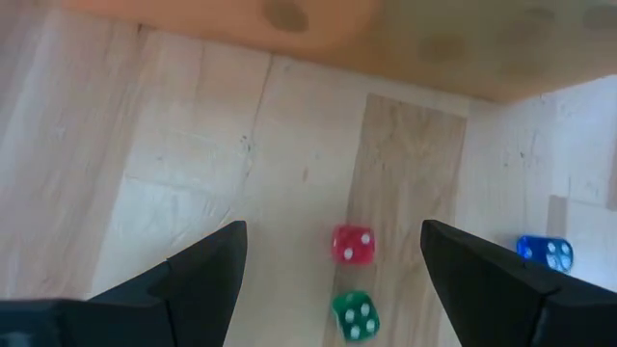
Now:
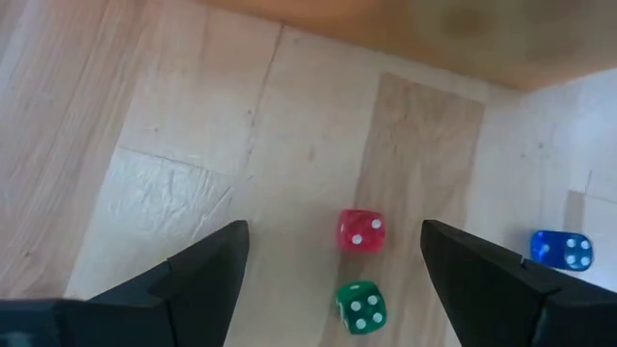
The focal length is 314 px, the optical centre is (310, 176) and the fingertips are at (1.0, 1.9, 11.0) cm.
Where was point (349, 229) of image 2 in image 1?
[341, 244]
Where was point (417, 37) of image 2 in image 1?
[399, 61]
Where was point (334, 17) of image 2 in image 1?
[320, 47]
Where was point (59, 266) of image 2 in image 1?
[77, 286]
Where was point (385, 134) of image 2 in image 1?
[373, 152]
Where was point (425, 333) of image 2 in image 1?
[418, 337]
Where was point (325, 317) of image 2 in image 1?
[323, 325]
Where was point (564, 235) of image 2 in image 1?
[544, 240]
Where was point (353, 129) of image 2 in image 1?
[342, 149]
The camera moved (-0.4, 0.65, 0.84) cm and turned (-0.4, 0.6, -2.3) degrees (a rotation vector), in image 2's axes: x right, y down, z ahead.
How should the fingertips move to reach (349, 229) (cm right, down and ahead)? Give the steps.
Match in image 1: (341, 244)
Lens distortion: small
Corrected for the turn = (341, 244) rotated by (0.4, -0.6, 2.3) degrees = (335, 243)
Disparity in x = 335 - 349 = -14 px
Pixels from centre = 335 - 310 = 25 px
Depth = (focal length · move right - pixels from centre · move ahead) / disparity = (314 · (-0.4) - 25 · 0.84) / (-14) = (-125.6 - 21) / (-14) = -146.6 / (-14) = 10.5 cm
Right of the camera = (x - centre x) · depth / focal length = (349 - 310) · 10.5 / 314 = 1.3 cm
Down from the camera = (y - centre y) · depth / focal length = (229 - 176) · 10.5 / 314 = 1.8 cm
From the fingertips = (right, down, depth) - fingertips = (1.3, 1.8, 10.5) - (1.0, 1.9, 11.0) = (0.3, -0.1, -0.5) cm
Between the fingers? yes
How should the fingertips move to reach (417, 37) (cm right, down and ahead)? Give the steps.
Match in image 1: (399, 61)
Lens distortion: small
Corrected for the turn = (399, 61) rotated by (0.4, -0.6, 2.3) degrees = (400, 62)
Disparity in y = 62 - 37 = 25 px
Pixels from centre = 62 - 176 = -114 px
Depth = (focal length · move down - pixels from centre · move ahead) / disparity = (314 · 0.65 - (-114) · 0.84) / 25 = (204.1 - (-95.76)) / 25 = 299.86 / 25 = 12.0 cm
Right of the camera = (x - centre x) · depth / focal length = (417 - 310) · 12.0 / 314 = 4.1 cm
Down from the camera = (y - centre y) · depth / focal length = (37 - 176) · 12.0 / 314 = -5.3 cm
From the fingertips = (right, down, depth) - fingertips = (4.1, -5.3, 12.0) - (1.0, 1.9, 11.0) = (3.1, -7.2, 1.0) cm
Between the fingers? no
